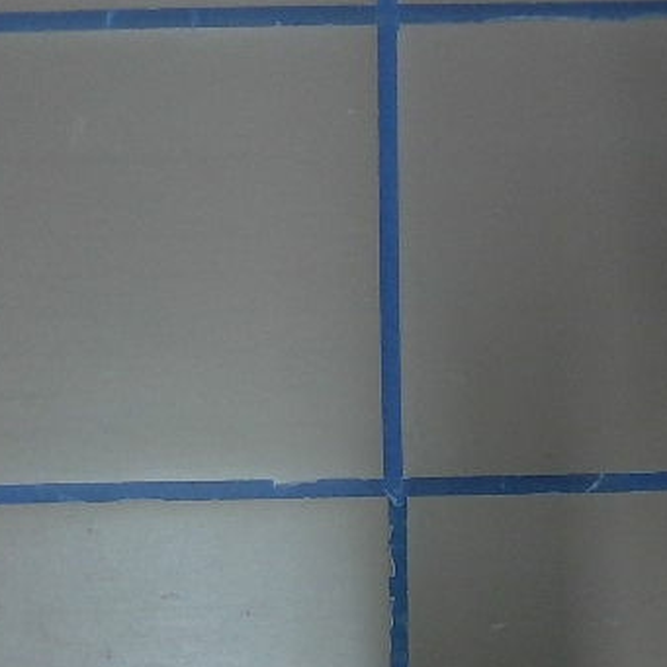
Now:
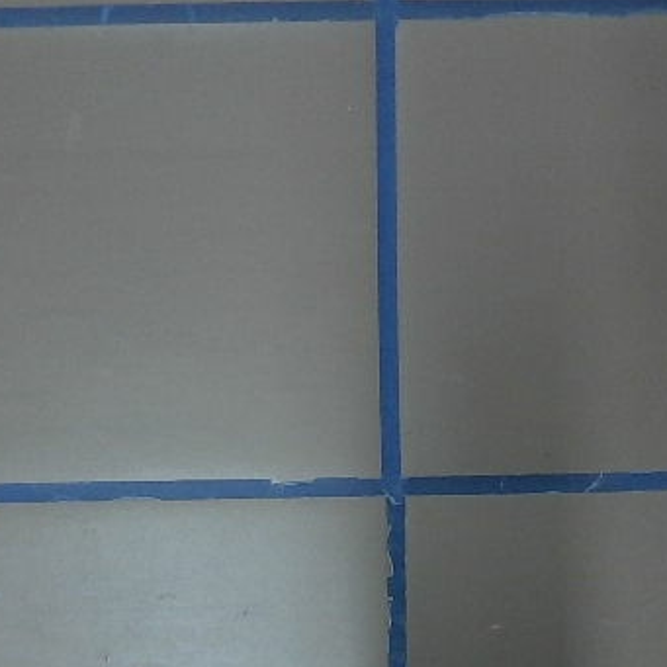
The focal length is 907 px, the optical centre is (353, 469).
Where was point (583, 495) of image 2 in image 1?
[584, 496]
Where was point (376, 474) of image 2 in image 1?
[378, 474]
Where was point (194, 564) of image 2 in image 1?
[197, 564]
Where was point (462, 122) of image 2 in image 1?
[463, 125]
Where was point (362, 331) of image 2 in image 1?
[364, 333]
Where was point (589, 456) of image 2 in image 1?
[590, 457]
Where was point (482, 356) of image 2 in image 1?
[483, 358]
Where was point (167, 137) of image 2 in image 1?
[170, 141]
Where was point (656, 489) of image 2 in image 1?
[656, 490]
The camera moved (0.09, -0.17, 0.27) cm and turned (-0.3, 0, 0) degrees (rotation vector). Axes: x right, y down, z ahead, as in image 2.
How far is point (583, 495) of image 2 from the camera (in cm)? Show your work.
In image 1: (584, 496)
Lens distortion: small
Corrected for the turn = (584, 496) rotated by (0.3, 0, 0) degrees = (584, 491)
Disparity in y = 491 - 495 = -4 px, too small to triangulate
Estimated depth ~ 46.9 cm
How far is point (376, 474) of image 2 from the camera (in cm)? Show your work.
In image 1: (378, 474)
Lens distortion: small
Corrected for the turn = (378, 474) rotated by (0.3, 0, 0) degrees = (378, 469)
Disparity in y = 469 - 474 = -5 px, too small to triangulate
Estimated depth ~ 46.9 cm
